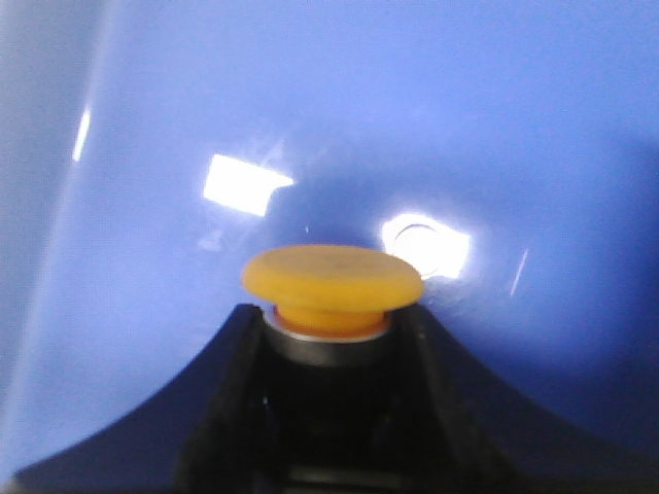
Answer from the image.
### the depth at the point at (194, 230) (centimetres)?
about 15.6 cm

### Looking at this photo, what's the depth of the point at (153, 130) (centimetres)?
about 15.5 cm

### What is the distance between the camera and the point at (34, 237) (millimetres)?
about 150 mm

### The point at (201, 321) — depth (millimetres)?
about 157 mm

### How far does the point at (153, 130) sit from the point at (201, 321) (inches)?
about 2.4 in

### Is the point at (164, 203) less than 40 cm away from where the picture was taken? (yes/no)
yes

